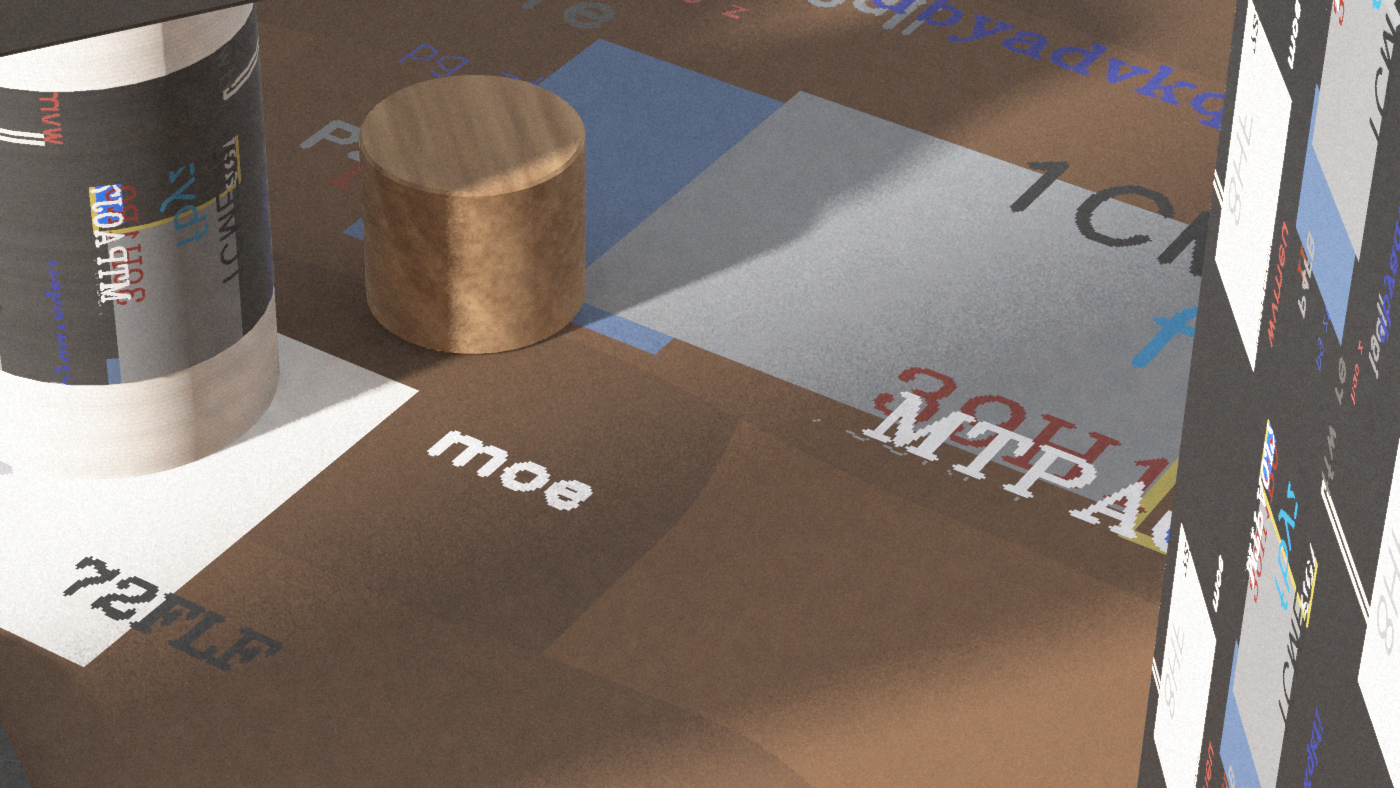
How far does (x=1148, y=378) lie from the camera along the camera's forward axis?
469mm

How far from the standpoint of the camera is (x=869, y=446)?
0.46m

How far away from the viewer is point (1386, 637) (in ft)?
0.78

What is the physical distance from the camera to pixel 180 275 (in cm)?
43.3

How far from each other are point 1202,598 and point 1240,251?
0.03m

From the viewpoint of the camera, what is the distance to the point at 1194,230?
1.635ft

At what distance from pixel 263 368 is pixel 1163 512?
119 mm

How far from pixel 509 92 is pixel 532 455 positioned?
5.4cm

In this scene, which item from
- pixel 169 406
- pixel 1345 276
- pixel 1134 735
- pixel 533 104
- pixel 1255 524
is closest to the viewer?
pixel 1345 276

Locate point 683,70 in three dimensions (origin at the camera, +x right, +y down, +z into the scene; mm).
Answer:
(-3, -50, 531)

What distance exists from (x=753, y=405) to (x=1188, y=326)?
6.4cm

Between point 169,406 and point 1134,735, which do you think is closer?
point 1134,735

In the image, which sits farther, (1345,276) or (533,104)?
(533,104)

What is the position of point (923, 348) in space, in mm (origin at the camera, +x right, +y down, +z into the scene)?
(31, -6, 473)

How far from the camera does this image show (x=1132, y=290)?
486 millimetres

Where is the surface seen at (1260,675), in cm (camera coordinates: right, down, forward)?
(4.5, 2.3, 27.7)

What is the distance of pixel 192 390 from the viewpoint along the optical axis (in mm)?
444

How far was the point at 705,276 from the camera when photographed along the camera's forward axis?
487 millimetres

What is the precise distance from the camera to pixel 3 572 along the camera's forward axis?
1.415 ft

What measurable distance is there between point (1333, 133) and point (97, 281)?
21.6cm

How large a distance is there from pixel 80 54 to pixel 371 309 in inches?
3.08

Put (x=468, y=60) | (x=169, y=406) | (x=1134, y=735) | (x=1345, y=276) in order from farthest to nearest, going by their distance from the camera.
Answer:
(x=468, y=60) → (x=169, y=406) → (x=1134, y=735) → (x=1345, y=276)
